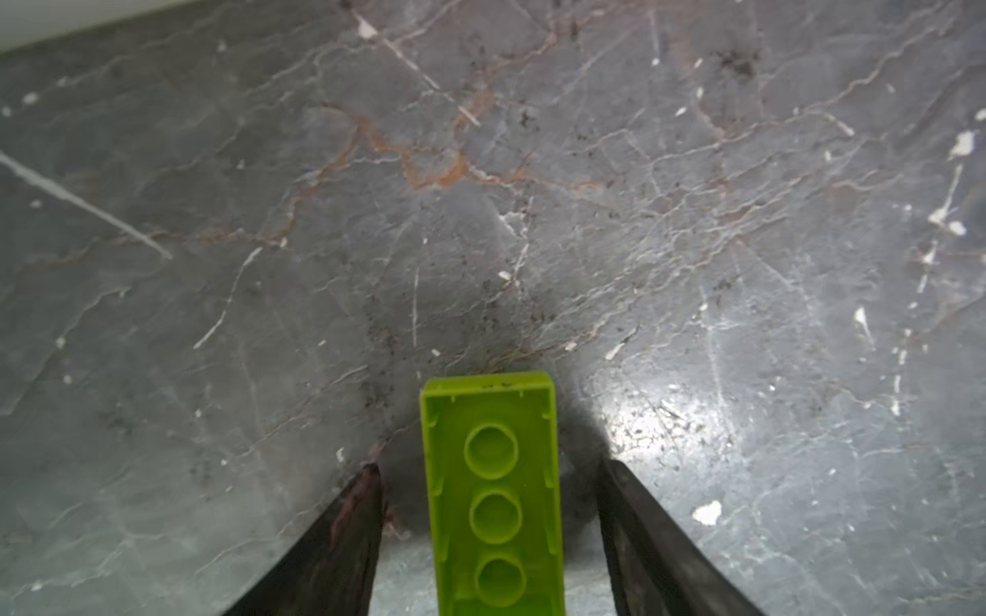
How far sideways must you move the gripper to be aligned with the green brick at <493, 496>? -> Right by 0.1 cm.
